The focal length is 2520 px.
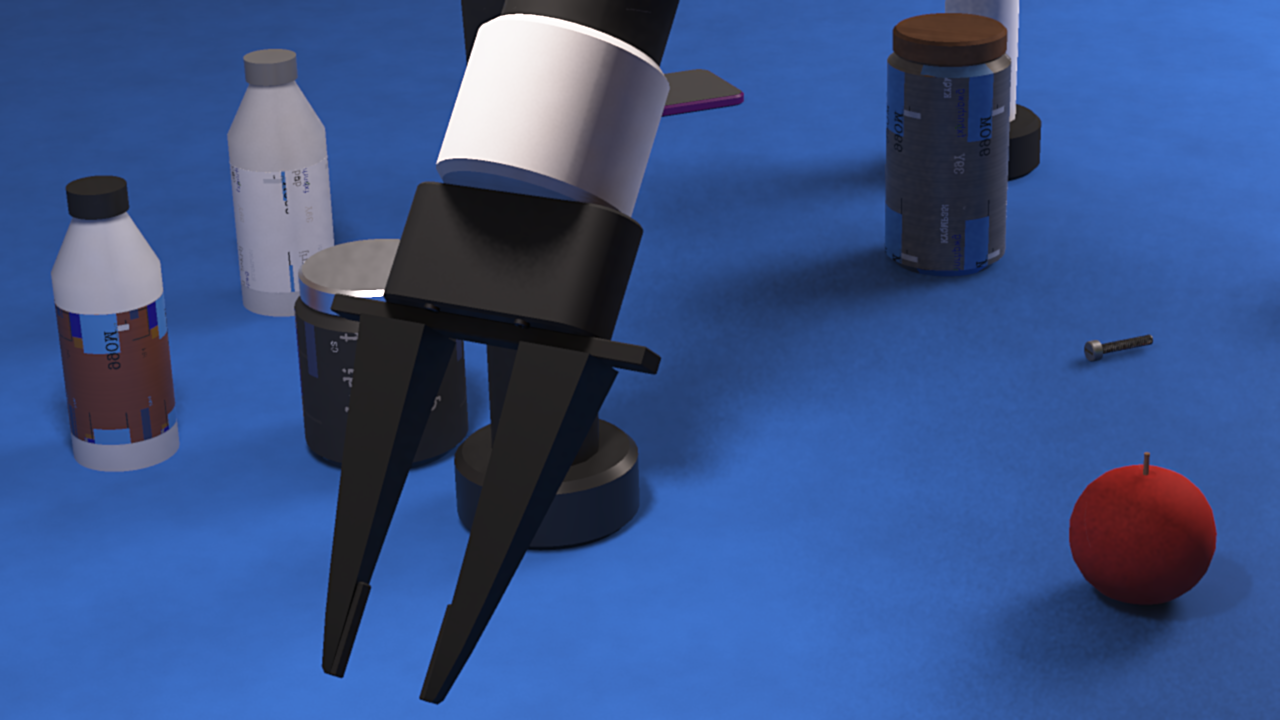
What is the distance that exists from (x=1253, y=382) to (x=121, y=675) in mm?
624

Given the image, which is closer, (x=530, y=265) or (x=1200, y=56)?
(x=530, y=265)

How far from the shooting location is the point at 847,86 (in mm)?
1865

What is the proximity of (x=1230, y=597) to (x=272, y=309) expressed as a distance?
1.981 feet

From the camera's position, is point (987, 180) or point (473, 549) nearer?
point (473, 549)

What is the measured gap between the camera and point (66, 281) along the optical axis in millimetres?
1249

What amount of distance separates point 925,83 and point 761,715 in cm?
52.3

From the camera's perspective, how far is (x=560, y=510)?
1180 mm

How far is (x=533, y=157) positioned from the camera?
750mm

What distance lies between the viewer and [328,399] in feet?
4.139

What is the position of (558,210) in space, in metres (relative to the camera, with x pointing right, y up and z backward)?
(-0.025, 0.045, -0.758)

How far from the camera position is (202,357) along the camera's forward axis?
1419mm

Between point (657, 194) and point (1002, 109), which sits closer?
point (1002, 109)

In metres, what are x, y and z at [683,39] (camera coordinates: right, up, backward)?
(0.034, 0.254, -1.993)

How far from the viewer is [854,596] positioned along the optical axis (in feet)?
3.747

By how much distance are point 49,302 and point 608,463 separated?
1.521 ft

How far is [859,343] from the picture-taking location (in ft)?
4.638
